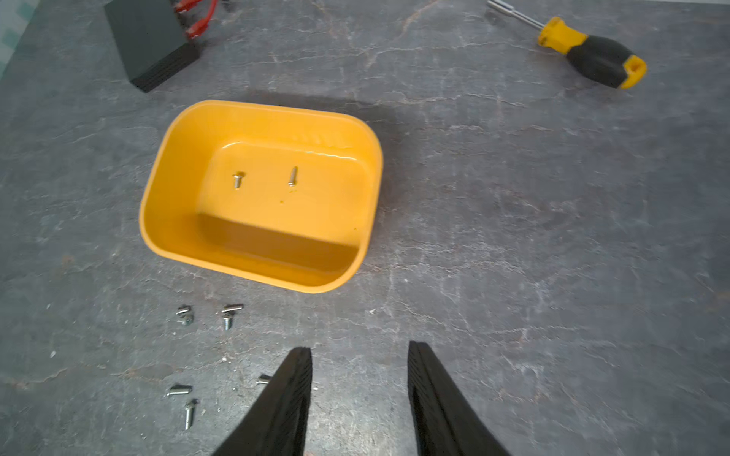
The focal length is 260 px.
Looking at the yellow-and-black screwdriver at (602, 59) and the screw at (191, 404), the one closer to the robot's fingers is the screw.
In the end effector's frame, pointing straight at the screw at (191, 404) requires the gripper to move down.
